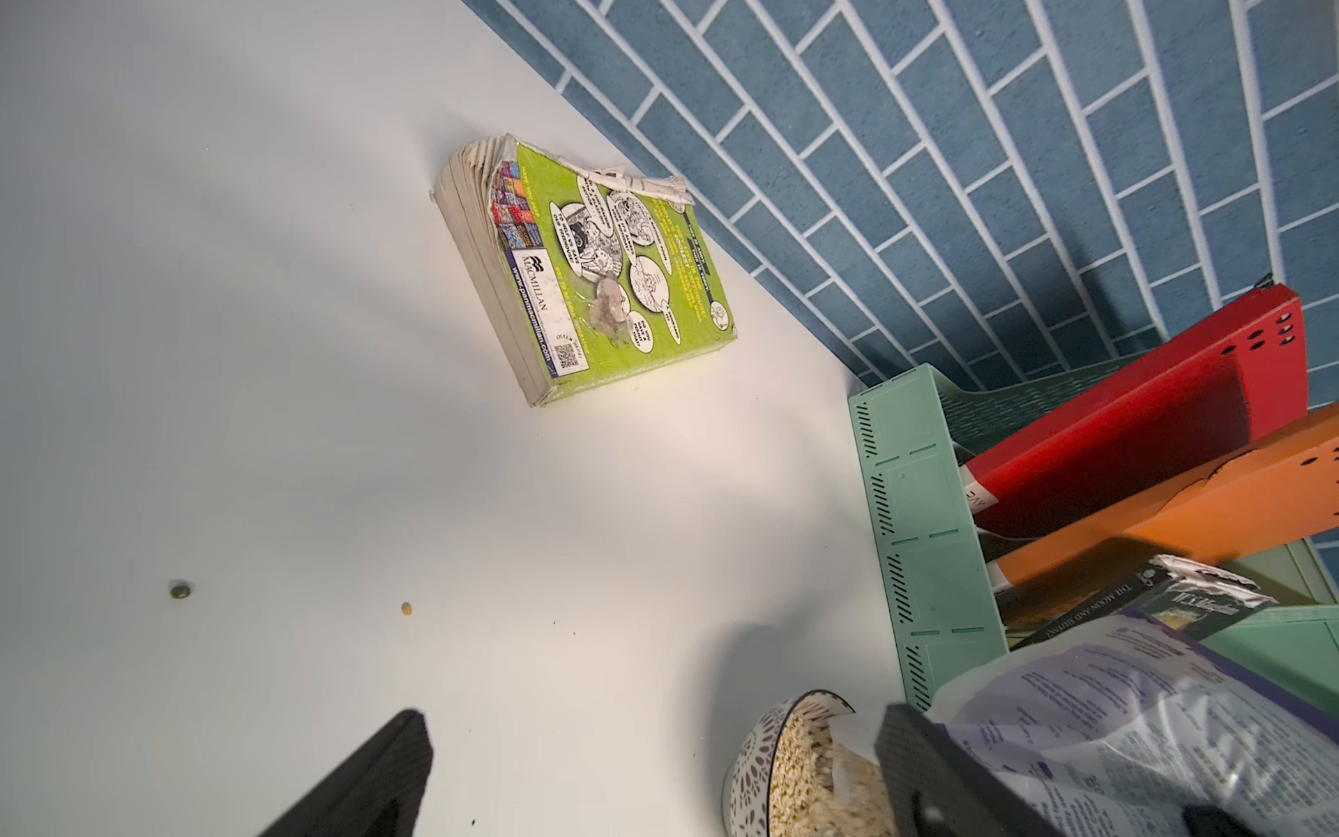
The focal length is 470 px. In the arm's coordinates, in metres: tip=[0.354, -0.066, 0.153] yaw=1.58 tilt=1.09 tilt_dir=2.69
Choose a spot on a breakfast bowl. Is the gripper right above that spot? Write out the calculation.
Breakfast bowl: at (747, 769)
Spot straight below the gripper: (436, 704)
Error right in the image ≈ 0.155 m
Error up in the image ≈ -0.031 m
Image right, in the arm's axes = (cos(yaw), sin(yaw)) = (cos(1.58), sin(1.58)) = (-0.009, 1.000)
Image up, in the arm's axes = (-sin(yaw), cos(yaw)) = (-1.000, -0.009)
Move = error right × image right + error up × image up = 0.155 × (-0.009, 1.000) + (-0.031) × (-1.000, -0.009) = (0.030, 0.155) m
Target = tip + move = (0.354, -0.066) + (0.030, 0.155) = (0.384, 0.089) m
Length of the move = √(0.030² + 0.155²) = 0.158 m
Lined up (within 0.02 m)? 0.158 ≥ 0.02, so no
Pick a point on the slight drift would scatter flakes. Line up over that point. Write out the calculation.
Slight drift would scatter flakes: at (797, 754)
Spot straight below the gripper: (436, 704)
Error right in the image ≈ 0.178 m
Error up in the image ≈ -0.026 m
Image right, in the arm's axes = (cos(yaw), sin(yaw)) = (cos(1.58), sin(1.58)) = (-0.009, 1.000)
Image up, in the arm's axes = (-sin(yaw), cos(yaw)) = (-1.000, -0.009)
Move = error right × image right + error up × image up = 0.178 × (-0.009, 1.000) + (-0.026) × (-1.000, -0.009) = (0.024, 0.178) m
Target = tip + move = (0.354, -0.066) + (0.024, 0.178) = (0.378, 0.112) m
Length of the move = √(0.024² + 0.178²) = 0.180 m
Lined up before the move (within 0.02 m)? 0.180 ≥ 0.02, so no
